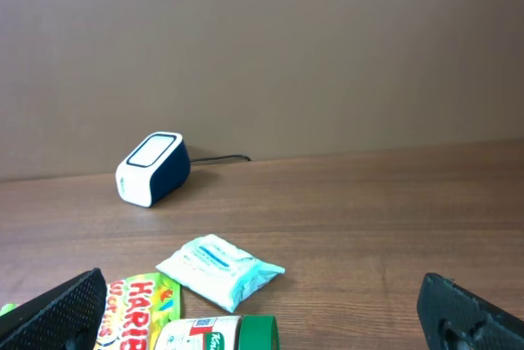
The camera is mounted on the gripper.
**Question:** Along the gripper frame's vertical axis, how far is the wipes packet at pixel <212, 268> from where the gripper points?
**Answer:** down: 16.9 cm

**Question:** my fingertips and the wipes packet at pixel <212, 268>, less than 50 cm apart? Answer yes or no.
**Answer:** yes

